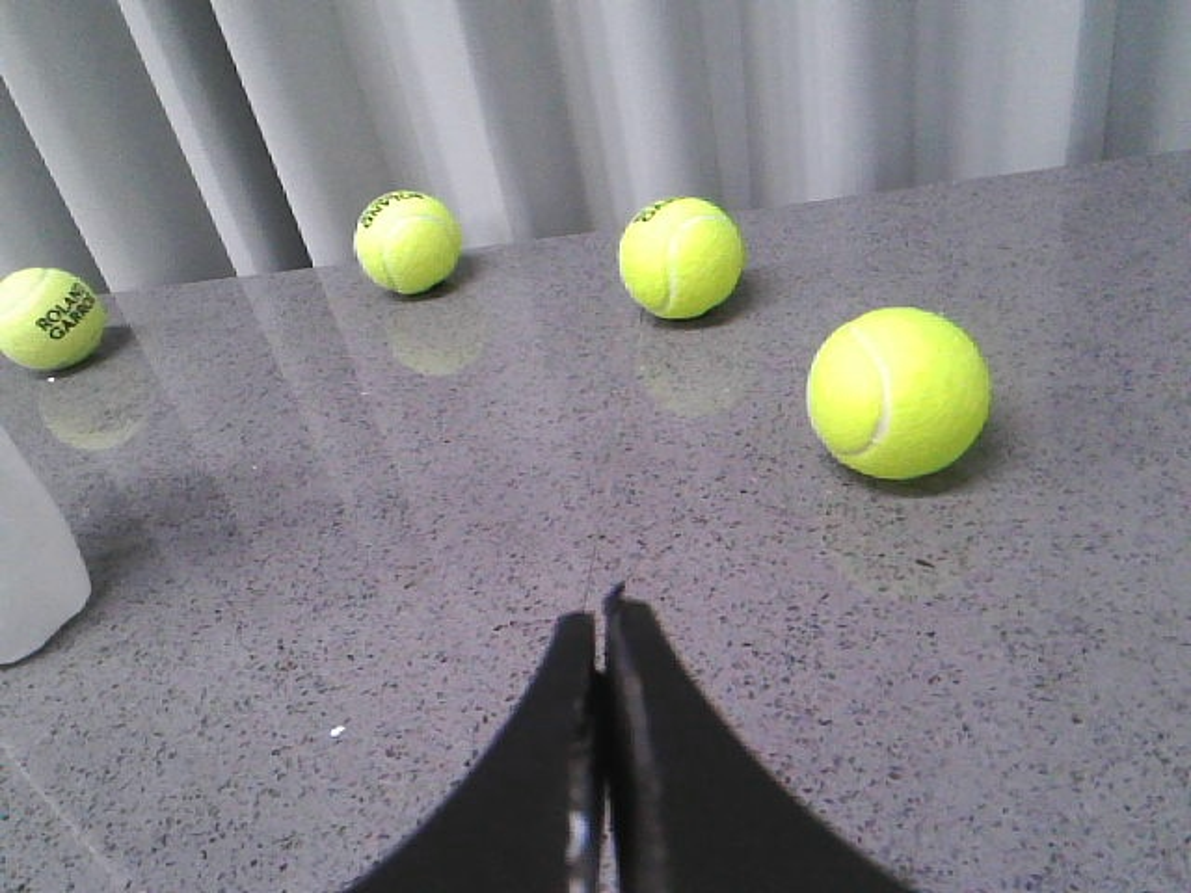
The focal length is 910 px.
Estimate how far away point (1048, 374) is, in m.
0.41
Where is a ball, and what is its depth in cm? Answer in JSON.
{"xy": [899, 389], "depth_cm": 33.2}
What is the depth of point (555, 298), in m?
0.57
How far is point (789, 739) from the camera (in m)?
0.28
